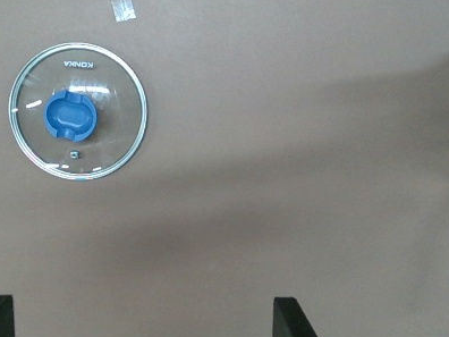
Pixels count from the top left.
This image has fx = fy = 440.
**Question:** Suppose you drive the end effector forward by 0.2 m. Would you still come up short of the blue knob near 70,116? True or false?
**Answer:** true

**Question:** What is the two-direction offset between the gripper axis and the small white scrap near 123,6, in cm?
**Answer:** 5.2 cm to the left, then 19.1 cm up

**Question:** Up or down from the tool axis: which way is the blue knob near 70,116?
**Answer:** up

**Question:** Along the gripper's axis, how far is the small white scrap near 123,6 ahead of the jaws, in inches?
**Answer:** about 15.4 in

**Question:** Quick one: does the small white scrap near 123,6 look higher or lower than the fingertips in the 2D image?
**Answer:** higher

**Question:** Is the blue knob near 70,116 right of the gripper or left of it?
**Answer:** left

